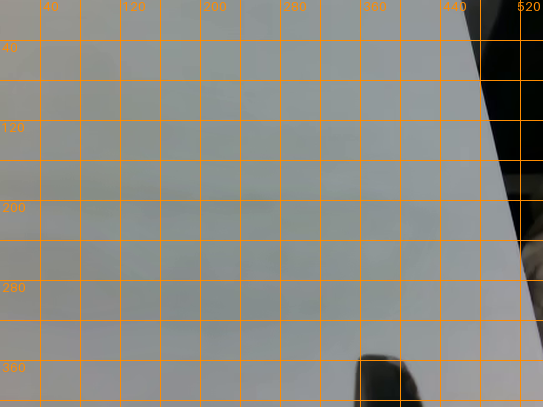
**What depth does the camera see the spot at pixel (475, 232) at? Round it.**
Around 22 inches

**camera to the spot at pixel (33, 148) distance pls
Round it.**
Around 21 inches

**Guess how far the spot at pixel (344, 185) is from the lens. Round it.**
Around 22 inches

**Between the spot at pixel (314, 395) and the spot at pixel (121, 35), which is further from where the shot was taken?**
The spot at pixel (121, 35)

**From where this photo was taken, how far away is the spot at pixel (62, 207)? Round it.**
Around 20 inches

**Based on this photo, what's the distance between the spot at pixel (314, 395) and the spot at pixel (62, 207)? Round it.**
Around 9 inches

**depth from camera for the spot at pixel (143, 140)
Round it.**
Around 22 inches

